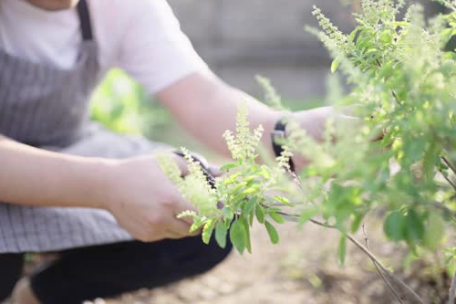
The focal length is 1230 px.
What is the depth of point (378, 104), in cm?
116.0
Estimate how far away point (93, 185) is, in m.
1.591
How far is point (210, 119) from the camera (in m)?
1.789
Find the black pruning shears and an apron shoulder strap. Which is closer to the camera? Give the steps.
Black pruning shears: at (202, 167), depth: about 149.5 cm
Apron shoulder strap: at (85, 18), depth: about 186.0 cm
Compare the depths: 149.5 < 186.0
Closer to the camera: black pruning shears
